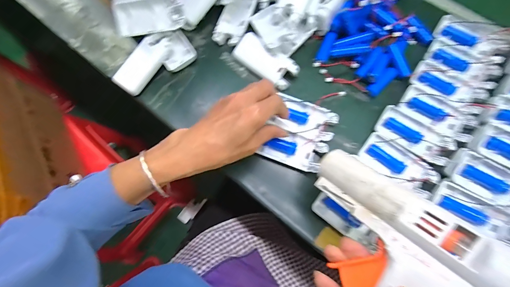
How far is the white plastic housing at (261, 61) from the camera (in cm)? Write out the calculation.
Edges: (235, 46), (289, 84)
Real span ≈ 9.5 cm
Apparent span = √((289 − 235)² + (84 − 46)²) = 66 px
Focal length ≈ 250 px
Distance from the camera = focal length × real span / apparent span = 250 × 9.5 / 66 = 36.0 cm
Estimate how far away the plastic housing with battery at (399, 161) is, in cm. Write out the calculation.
Edges: (363, 143), (435, 186)
Real span ≈ 10.6 cm
Apparent span = √((435 − 363)² + (186 − 143)²) = 84 px
Distance from the camera = focal length × real span / apparent span = 250 × 10.6 / 84 = 31.5 cm
